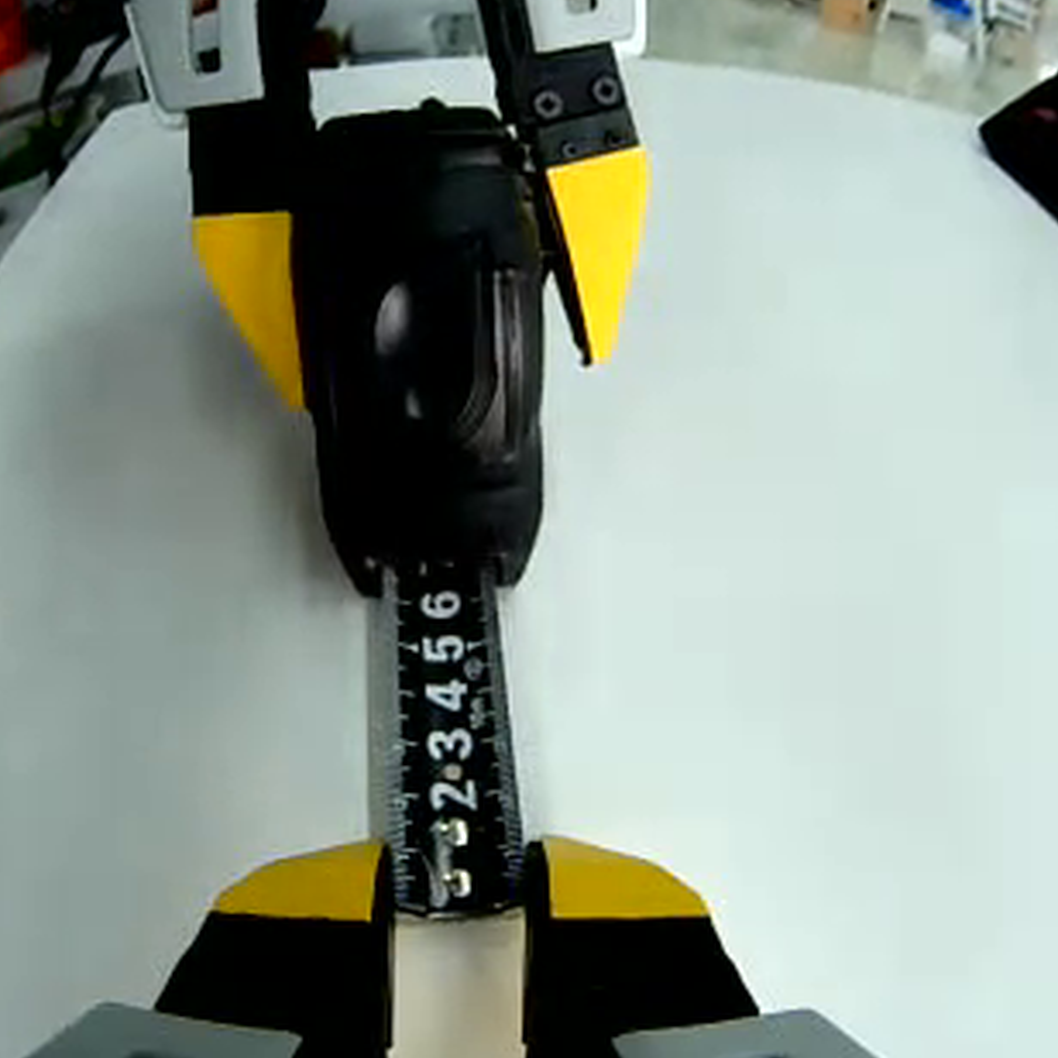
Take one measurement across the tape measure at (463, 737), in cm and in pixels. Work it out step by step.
True span ≈ 2.3 cm
Edge pixels: (384, 746), (511, 733)
Span in pixels = √((511 − 384)² + (746 − 733)²) = 128 px
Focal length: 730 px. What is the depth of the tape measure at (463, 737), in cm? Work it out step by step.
Distance from the camera = focal length × true span ÷ span in pixels = 730 × 2.3 ÷ 128 = 13.1 cm
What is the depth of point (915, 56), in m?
2.645
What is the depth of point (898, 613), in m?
0.158
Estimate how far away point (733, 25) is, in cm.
260.8
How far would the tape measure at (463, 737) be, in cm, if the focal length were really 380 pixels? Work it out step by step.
Distance from the camera = focal length × true span ÷ span in pixels = 380 × 2.3 ÷ 128 = 6.8 cm
